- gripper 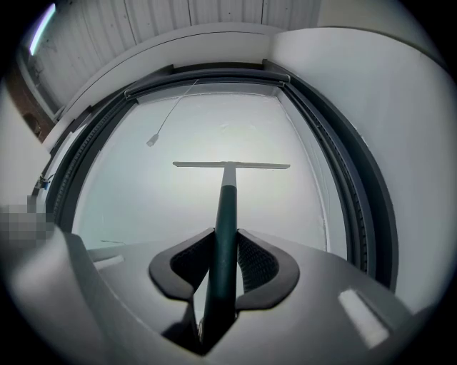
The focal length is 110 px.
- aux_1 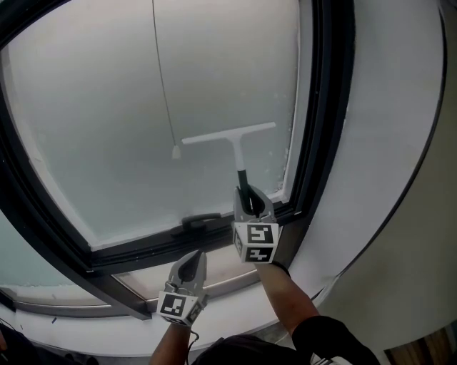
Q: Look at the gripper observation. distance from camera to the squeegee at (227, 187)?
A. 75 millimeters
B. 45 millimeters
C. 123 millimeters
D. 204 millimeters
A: C.
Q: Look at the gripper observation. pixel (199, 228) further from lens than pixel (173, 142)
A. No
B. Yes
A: A.
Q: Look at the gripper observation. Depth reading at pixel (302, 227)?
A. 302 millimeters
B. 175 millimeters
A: B.
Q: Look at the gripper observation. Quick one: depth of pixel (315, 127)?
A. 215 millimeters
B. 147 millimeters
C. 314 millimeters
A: A.
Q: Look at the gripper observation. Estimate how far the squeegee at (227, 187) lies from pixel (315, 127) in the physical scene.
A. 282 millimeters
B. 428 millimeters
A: A.
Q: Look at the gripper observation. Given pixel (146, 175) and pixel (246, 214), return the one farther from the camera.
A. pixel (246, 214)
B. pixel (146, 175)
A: B.
